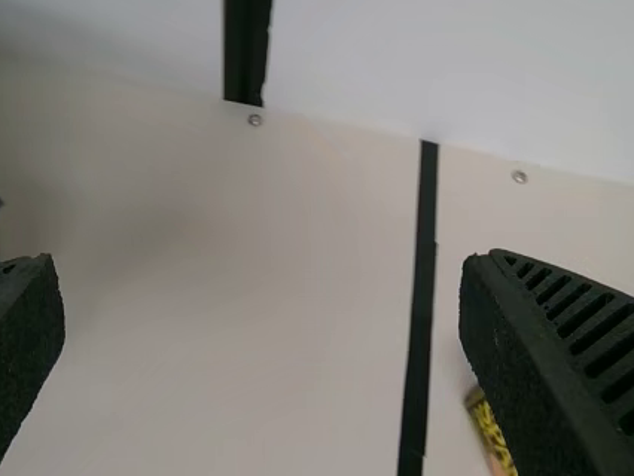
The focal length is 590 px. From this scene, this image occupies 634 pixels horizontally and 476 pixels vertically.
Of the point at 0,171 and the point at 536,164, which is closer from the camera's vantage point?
the point at 0,171

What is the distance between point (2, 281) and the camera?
3.95 inches

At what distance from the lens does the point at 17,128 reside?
1.655 feet

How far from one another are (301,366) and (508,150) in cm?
29.6

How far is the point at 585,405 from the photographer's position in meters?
0.07

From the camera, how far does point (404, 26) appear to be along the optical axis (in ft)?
1.52

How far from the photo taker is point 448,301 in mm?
478

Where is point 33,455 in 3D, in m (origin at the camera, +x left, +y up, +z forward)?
(0.182, -0.140, 0.370)

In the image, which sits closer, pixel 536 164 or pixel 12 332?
pixel 12 332

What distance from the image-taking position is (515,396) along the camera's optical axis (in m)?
0.09

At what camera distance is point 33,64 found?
547 mm

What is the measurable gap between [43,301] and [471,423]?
0.38 metres

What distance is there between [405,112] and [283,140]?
0.380ft

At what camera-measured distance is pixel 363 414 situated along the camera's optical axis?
1.370ft

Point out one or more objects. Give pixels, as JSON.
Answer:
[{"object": "tin", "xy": [499, 448]}]

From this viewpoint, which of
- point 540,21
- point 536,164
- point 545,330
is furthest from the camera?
point 536,164

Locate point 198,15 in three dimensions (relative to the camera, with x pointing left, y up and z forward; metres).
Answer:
(0.099, 0.186, 0.484)

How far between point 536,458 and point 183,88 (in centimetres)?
52.9
